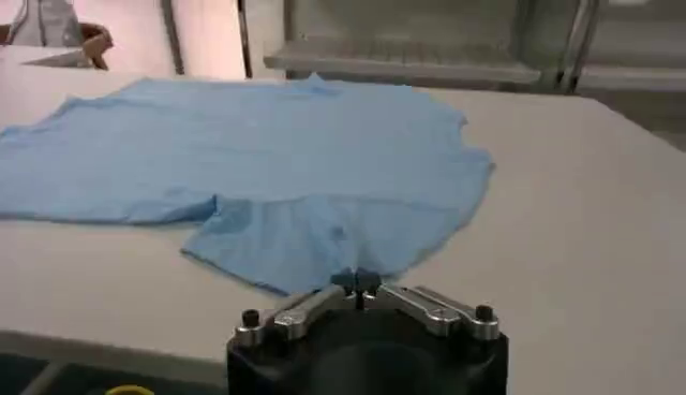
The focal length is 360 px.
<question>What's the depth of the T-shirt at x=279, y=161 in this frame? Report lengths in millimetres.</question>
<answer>Maybe 393 mm.</answer>
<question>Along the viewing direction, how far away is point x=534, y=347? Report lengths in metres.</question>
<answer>Somewhere near 0.200 m.</answer>
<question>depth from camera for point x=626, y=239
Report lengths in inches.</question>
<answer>About 11.2 in.</answer>
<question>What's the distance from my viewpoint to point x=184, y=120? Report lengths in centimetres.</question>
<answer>Close to 49.3 cm.</answer>
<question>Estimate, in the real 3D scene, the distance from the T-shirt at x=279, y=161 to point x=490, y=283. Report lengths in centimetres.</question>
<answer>They're about 25.1 cm apart.</answer>
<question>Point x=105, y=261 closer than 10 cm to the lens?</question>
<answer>nope</answer>
